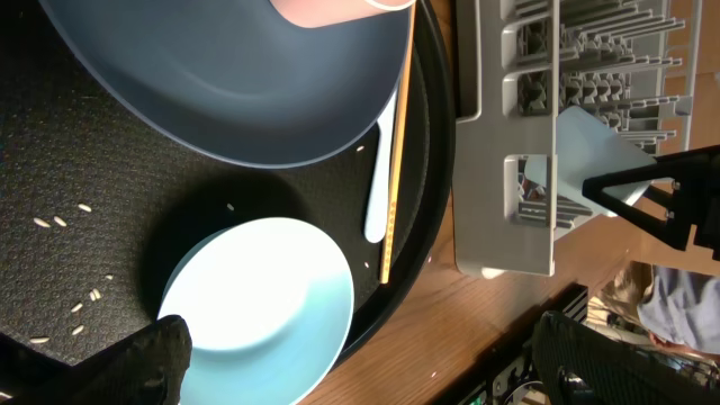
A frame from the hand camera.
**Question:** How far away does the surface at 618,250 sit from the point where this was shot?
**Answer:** 75.9 centimetres

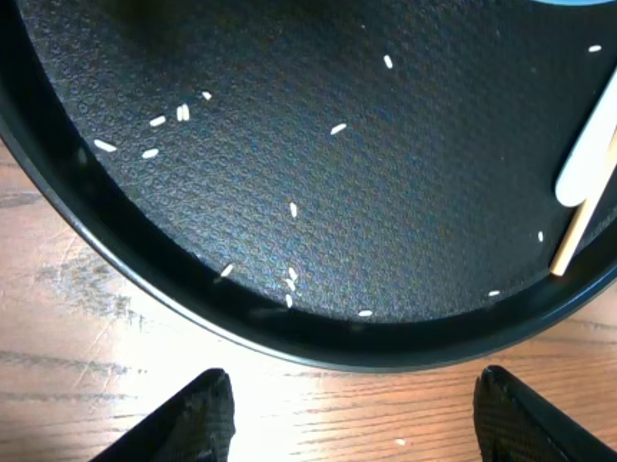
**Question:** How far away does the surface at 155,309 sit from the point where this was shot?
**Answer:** 20.0 centimetres

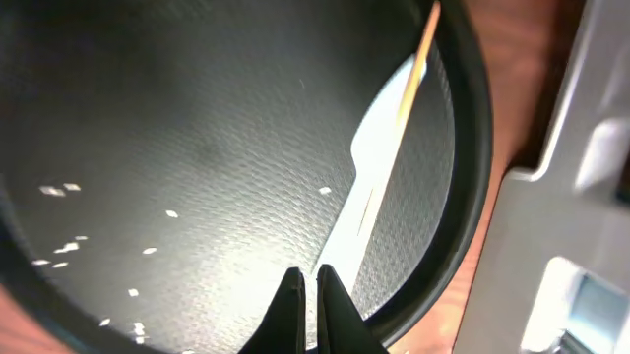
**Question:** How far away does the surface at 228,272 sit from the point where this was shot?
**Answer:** 23.6 centimetres

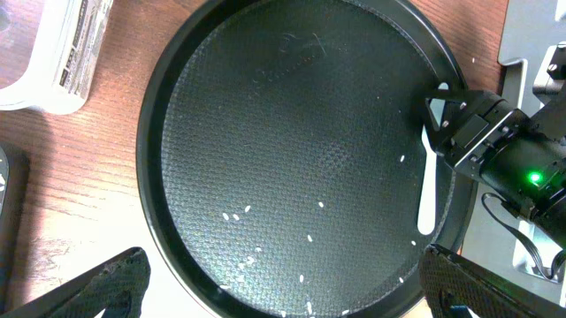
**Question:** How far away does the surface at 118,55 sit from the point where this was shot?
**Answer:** 22.8 centimetres

